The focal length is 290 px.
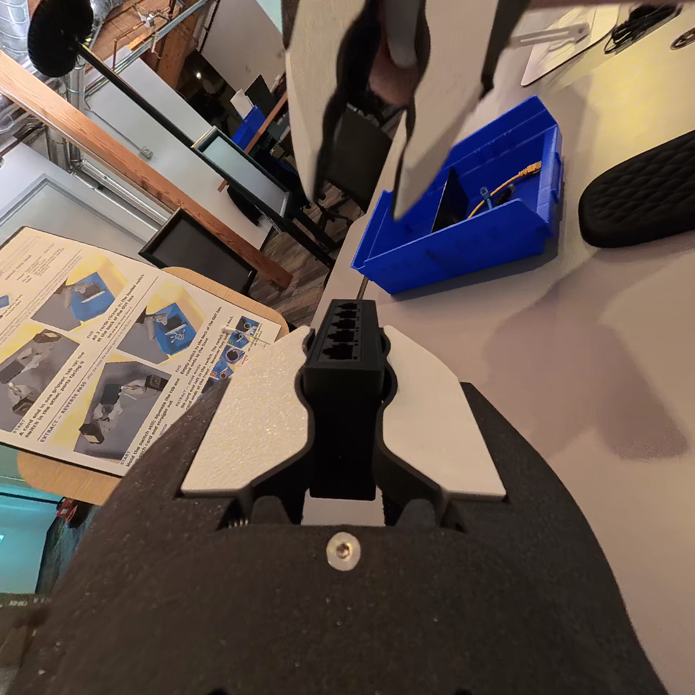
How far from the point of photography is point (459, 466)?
2.69 inches

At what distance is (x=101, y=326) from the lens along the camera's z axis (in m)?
0.413

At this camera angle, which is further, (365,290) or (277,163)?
(277,163)

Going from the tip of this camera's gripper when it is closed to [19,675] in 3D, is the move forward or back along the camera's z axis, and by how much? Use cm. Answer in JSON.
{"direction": "back", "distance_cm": 10.5}

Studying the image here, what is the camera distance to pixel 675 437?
22.3 cm

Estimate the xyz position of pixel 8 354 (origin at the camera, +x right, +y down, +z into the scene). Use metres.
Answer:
(-0.439, 0.009, 0.378)

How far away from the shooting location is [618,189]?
33.7 centimetres

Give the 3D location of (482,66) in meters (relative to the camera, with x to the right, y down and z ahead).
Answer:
(0.051, -0.106, 0.110)

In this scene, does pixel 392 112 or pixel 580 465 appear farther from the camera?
pixel 392 112

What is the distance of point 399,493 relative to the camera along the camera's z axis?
0.235 feet

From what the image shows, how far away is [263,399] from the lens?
86 millimetres

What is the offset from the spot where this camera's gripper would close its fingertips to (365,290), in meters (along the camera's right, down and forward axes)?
(0.041, -0.120, 0.516)

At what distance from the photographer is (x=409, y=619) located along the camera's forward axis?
4.2 centimetres

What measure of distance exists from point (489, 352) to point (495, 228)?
0.155 m

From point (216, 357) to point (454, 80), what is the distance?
440 millimetres

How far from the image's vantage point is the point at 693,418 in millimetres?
222

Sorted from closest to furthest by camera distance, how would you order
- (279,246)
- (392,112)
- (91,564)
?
(91,564) < (392,112) < (279,246)

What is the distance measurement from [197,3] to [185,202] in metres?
4.605

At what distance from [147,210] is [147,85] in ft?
7.174

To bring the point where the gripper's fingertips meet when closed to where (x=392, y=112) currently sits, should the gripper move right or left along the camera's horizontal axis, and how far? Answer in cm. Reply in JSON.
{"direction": "right", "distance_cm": 58.9}

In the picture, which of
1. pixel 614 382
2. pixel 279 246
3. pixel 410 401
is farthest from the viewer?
pixel 279 246

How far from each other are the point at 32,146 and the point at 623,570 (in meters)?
5.318

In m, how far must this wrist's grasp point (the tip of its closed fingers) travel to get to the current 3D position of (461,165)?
0.514

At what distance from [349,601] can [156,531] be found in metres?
0.038

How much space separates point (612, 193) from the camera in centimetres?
34.0

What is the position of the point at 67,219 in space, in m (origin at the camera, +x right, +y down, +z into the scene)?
(-3.046, -1.388, 3.172)

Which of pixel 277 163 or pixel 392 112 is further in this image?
pixel 392 112
